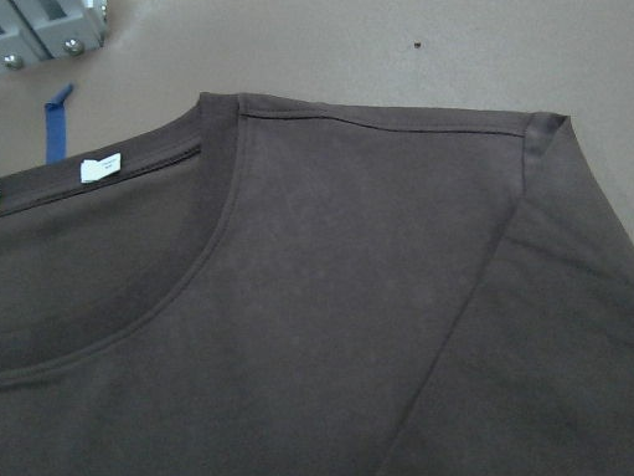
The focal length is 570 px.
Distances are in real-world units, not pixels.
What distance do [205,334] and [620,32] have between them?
0.778 ft

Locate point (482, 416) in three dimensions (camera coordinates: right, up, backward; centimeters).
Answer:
(5.7, -6.1, -20.1)

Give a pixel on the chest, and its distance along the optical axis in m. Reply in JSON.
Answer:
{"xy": [557, 356], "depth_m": 0.207}

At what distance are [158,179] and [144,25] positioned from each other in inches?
4.07

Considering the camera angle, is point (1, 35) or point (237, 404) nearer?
point (237, 404)

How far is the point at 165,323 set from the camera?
0.757 feet

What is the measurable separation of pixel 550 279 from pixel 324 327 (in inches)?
3.46

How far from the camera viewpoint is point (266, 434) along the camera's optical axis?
0.677 feet

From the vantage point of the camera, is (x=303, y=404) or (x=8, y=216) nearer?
(x=303, y=404)

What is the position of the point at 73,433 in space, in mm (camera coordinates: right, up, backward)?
(-90, -72, -214)

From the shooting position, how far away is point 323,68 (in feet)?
0.93

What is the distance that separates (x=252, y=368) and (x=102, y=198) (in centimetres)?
11.0

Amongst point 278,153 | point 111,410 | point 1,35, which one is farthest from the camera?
point 1,35

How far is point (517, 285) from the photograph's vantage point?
0.724 feet

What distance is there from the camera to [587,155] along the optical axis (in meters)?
0.24

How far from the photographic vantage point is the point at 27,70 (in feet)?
0.99

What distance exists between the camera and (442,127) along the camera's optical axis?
0.847 feet

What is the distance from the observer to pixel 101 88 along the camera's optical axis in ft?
0.96
